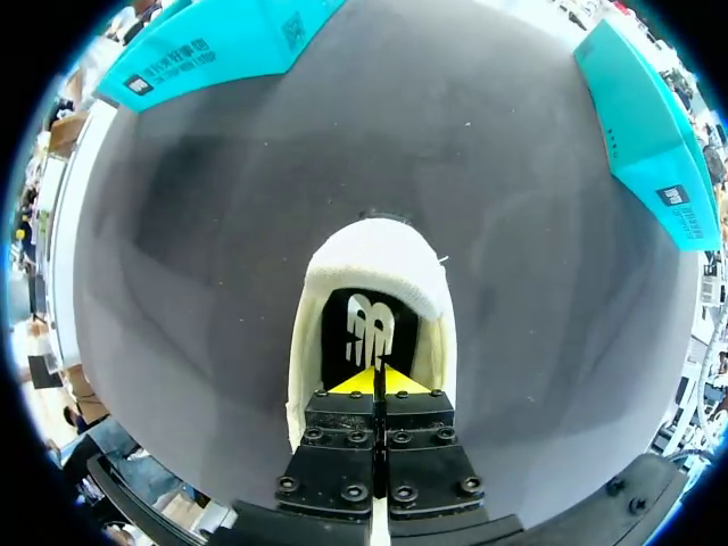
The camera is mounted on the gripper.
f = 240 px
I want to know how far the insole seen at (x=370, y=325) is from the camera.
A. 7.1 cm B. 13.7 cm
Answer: B
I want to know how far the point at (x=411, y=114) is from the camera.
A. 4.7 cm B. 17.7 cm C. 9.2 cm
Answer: B
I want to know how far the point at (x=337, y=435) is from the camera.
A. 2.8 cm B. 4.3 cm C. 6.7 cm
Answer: C
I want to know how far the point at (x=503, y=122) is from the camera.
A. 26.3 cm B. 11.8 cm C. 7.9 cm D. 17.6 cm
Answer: D
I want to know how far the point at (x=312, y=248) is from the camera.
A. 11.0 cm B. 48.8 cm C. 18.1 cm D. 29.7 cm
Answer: C
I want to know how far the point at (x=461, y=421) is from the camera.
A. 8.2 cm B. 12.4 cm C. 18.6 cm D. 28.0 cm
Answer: C
